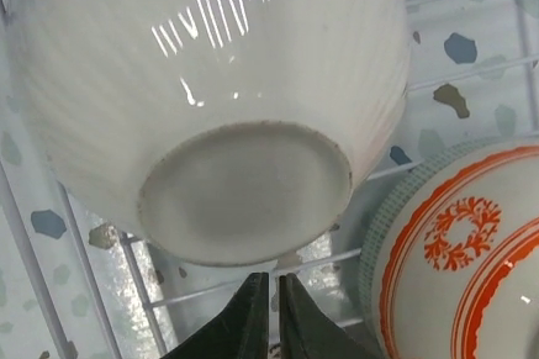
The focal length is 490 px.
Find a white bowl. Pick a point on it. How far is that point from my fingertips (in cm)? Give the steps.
Where the fingertips would meet: at (271, 284), depth ≈ 14.9 cm
White bowl: at (210, 70), depth ≈ 9.8 cm
Ahead = object depth − fingertip depth = 9.8 − 14.9 = -5.1 cm
Right of the fingertips ≈ -1.2 cm
Down from the fingertips ≈ -4.9 cm
Total distance = √(ahead² + right² + down²) = √((-5.1)² + (-1.2)² + (-4.9)²) = 7.2 cm
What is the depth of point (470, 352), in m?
0.149
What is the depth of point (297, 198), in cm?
11.7
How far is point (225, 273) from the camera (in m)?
0.223
